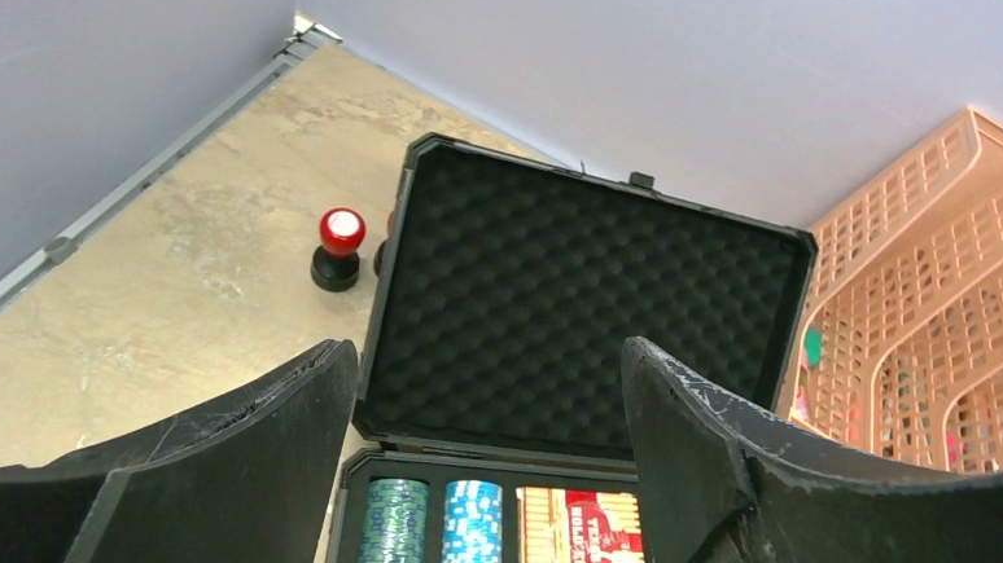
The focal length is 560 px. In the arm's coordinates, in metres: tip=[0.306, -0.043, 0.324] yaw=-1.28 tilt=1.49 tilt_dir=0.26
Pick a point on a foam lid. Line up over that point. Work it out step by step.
Foam lid: at (579, 303)
Going straight down, the gripper lands at: (360, 535)
Error right in the image ≈ 0.130 m
Error up in the image ≈ 0.158 m
Image right, in the arm's axes = (cos(yaw), sin(yaw)) = (cos(-1.28), sin(-1.28)) = (0.287, -0.958)
Image up, in the arm's axes = (-sin(yaw), cos(yaw)) = (0.958, 0.287)
Move = error right · image right + error up · image up = 0.130 · (0.287, -0.958) + 0.158 · (0.958, 0.287) = (0.189, -0.079) m
Target = tip + move = (0.306, -0.043) + (0.189, -0.079) = (0.495, -0.122) m
Length of the move = √(0.189² + (-0.079)²) = 0.205 m
Lined up before the move (within 0.02 m)? 0.205 ≥ 0.02, so no
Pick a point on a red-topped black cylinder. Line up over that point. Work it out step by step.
Red-topped black cylinder: at (337, 249)
Going straight down, the gripper lands at: (360, 535)
Error right in the image ≈ -0.051 m
Error up in the image ≈ 0.201 m
Image right, in the arm's axes = (cos(yaw), sin(yaw)) = (cos(-1.28), sin(-1.28)) = (0.287, -0.958)
Image up, in the arm's axes = (-sin(yaw), cos(yaw)) = (0.958, 0.287)
Move = error right · image right + error up · image up = -0.051 · (0.287, -0.958) + 0.201 · (0.958, 0.287) = (0.178, 0.107) m
Target = tip + move = (0.306, -0.043) + (0.178, 0.107) = (0.484, 0.064) m
Length of the move = √(0.178² + 0.107²) = 0.208 m
Lined up before the move (within 0.02 m)? 0.208 ≥ 0.02, so no
